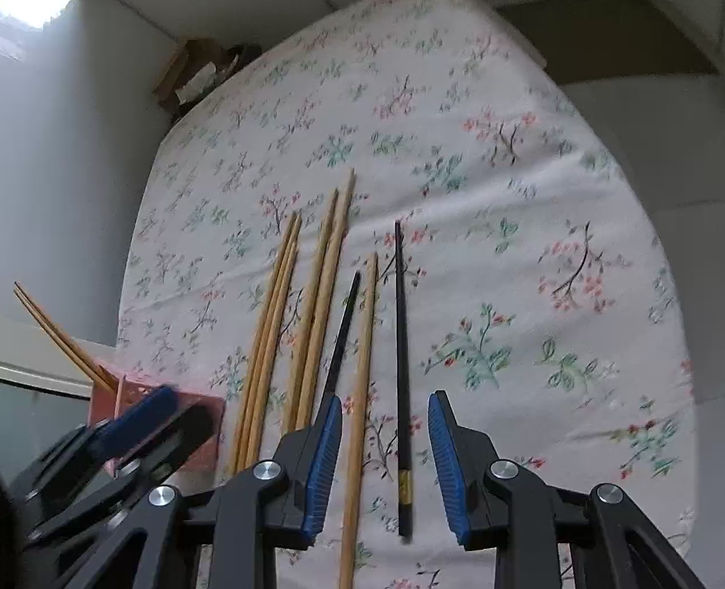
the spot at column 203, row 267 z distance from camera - 34.8 cm
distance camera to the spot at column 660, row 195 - 39.2 cm
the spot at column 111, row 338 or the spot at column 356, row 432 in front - The spot at column 356, row 432
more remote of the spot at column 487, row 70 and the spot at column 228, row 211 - The spot at column 228, row 211
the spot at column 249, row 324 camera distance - 28.7 cm
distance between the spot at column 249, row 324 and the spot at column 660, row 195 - 59.6 cm
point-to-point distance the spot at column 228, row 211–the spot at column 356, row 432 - 26.9 cm
